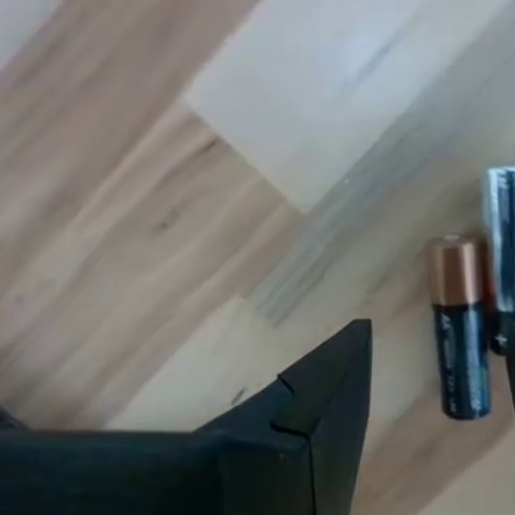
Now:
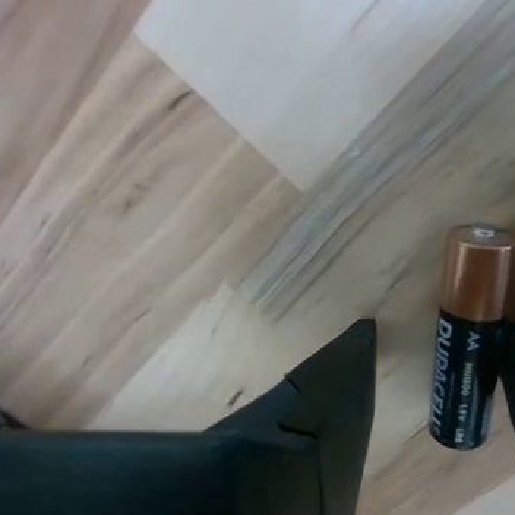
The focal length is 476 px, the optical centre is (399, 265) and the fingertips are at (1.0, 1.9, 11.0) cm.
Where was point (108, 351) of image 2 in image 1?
[130, 357]
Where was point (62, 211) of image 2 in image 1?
[104, 234]
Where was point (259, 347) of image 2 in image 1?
[262, 348]
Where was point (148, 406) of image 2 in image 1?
[161, 406]
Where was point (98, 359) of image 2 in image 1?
[118, 365]
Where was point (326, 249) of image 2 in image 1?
[322, 260]
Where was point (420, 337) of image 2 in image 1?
[398, 329]
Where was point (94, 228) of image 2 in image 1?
[129, 248]
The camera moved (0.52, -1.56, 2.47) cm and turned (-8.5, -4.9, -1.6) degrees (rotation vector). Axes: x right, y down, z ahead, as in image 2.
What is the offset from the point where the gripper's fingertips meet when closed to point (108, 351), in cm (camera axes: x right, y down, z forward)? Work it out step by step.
Match in image 1: (130, 357)
Lens distortion: small
With the camera's turn undone = (130, 357) rotated by (8.5, 4.9, 1.6) degrees = (184, 276)
Parallax in x = 184 - 108 = 76 px
Pixels from centre = 184 - 399 = -215 px
Depth = (focal length × move right - pixels from centre × move ahead) / parallax = (476 × 0.52 - (-215) × 2.47) / 76 = (247.52 - (-531.05)) / 76 = 778.57 / 76 = 10.2 cm
Right of the camera = (x - centre x) × depth / focal length = (108 - 399) × 10.2 / 476 = -6.2 cm
Down from the camera = (y - centre y) × depth / focal length = (351 - 265) × 10.2 / 476 = 1.8 cm
Offset = (right, down, depth) - fingertips = (-6.2, 1.8, 10.2) - (1.0, 1.9, 11.0) = (-7.2, -0.1, -0.8) cm
Between the fingers? no
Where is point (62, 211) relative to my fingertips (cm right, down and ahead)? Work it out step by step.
Match in image 1: (104, 234)
Lens distortion: small
With the camera's turn undone = (104, 234) rotated by (8.5, 4.9, 1.6) degrees = (154, 158)
Parallax in x = 154 - 62 = 92 px
Pixels from centre = 154 - 399 = -245 px
Depth = (focal length × move right - pixels from centre × move ahead) / parallax = (476 × 0.52 - (-245) × 2.47) / 92 = (247.52 - (-605.15)) / 92 = 852.67 / 92 = 9.3 cm
Right of the camera = (x - centre x) × depth / focal length = (62 - 399) × 9.3 / 476 = -6.6 cm
Down from the camera = (y - centre y) × depth / focal length = (211 - 265) × 9.3 / 476 = -1.1 cm
Offset = (right, down, depth) - fingertips = (-6.6, -1.1, 9.3) - (1.0, 1.9, 11.0) = (-7.6, -3.0, -1.7) cm
Between the fingers? no
